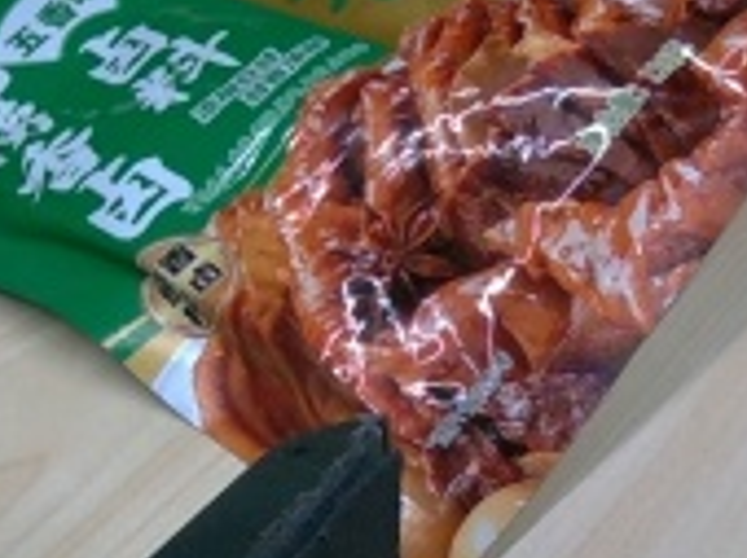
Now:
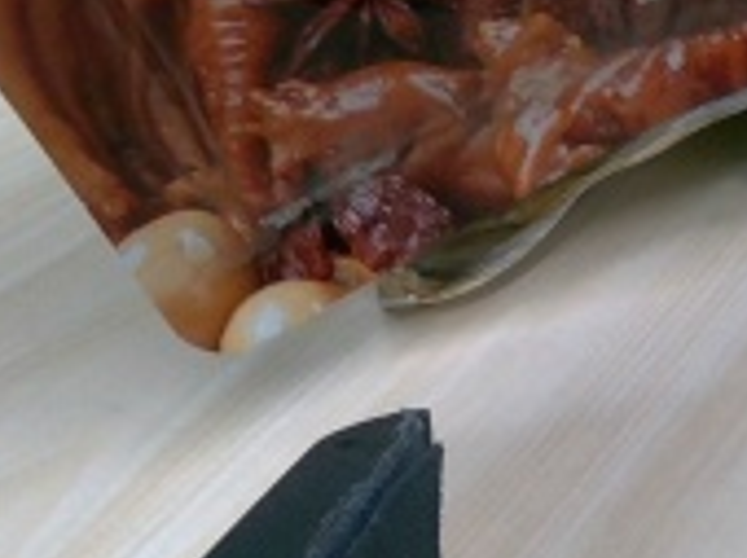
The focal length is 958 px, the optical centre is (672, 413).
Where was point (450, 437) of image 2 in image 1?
hidden
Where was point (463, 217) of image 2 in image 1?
moved
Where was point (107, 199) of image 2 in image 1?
moved
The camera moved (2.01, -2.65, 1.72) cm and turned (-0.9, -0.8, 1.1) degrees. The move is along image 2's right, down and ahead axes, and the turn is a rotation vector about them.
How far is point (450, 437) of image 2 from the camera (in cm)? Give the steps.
Match in image 1: hidden, so can't triangulate
Estimated depth ≈ 20.6 cm
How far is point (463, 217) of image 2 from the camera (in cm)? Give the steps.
Match in image 1: it moved, so can't triangulate
Estimated depth ≈ 19.3 cm
